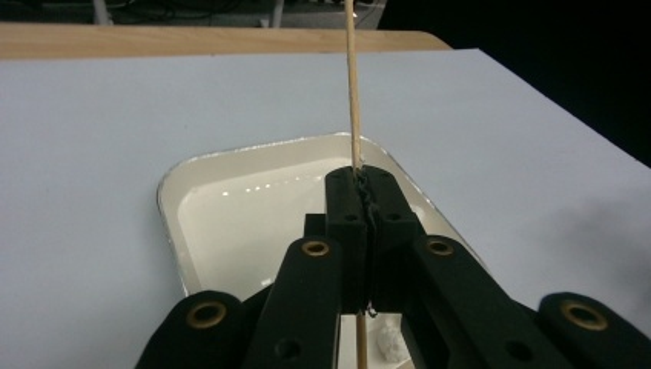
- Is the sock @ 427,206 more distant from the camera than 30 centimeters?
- The camera can't see the sock from here.
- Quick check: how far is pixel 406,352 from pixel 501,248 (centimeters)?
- Around 11.8 centimeters, point to point.
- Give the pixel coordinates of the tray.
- 177,202
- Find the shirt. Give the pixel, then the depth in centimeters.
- I'd need a view that shows the shirt, and this one doesn't.
